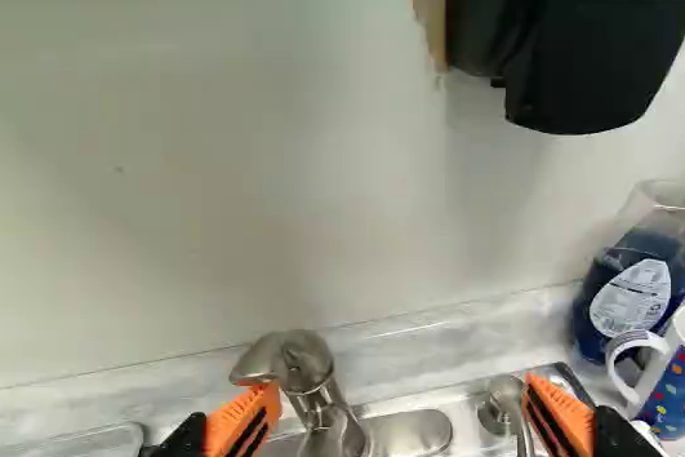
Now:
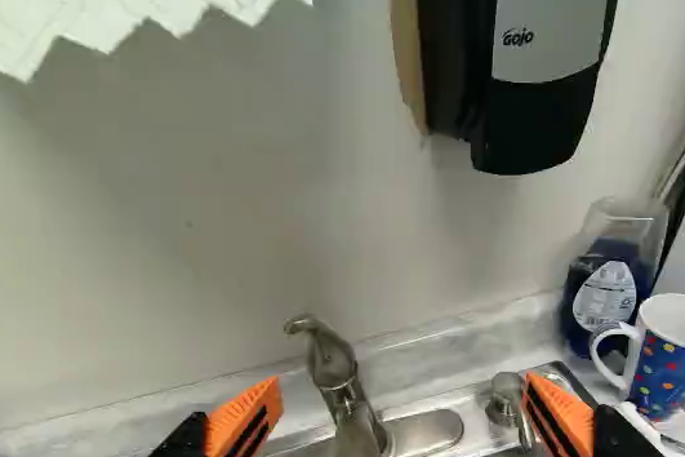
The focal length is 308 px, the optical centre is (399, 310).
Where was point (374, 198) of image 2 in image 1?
[368, 154]
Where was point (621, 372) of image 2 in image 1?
[633, 383]
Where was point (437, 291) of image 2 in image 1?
[437, 276]
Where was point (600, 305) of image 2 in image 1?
[623, 307]
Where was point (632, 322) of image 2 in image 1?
[659, 331]
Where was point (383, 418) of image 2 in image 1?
[363, 415]
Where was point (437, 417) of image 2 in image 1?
[424, 418]
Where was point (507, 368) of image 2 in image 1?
[507, 368]
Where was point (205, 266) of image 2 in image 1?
[147, 226]
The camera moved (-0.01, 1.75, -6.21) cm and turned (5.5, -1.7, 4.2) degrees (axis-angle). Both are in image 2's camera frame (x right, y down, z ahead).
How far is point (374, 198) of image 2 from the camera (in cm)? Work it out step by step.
Same point in image 1: (368, 154)
Lens distortion: small
With the camera's turn undone = (368, 154) rotated by (-5.5, 1.7, -4.2) degrees = (369, 192)
Shift in y = 192 − 198 = -6 px, too small to triangulate
Depth ≈ 32.4 cm
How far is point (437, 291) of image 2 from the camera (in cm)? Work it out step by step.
Same point in image 1: (437, 276)
Lens distortion: small
With the camera's turn undone = (437, 276) rotated by (-5.5, 1.7, -4.2) degrees = (445, 303)
Shift in y = 303 − 291 = 12 px
Pixels from centre = 303 − 310 = -7 px
Depth = (focal length × move down − pixels from centre × move ahead) / shift = (308 × 1.75 − (-7) × (-6.21)) / 12 = (539 − 43.47) / 12 = 495.53 / 12 = 41.3 cm
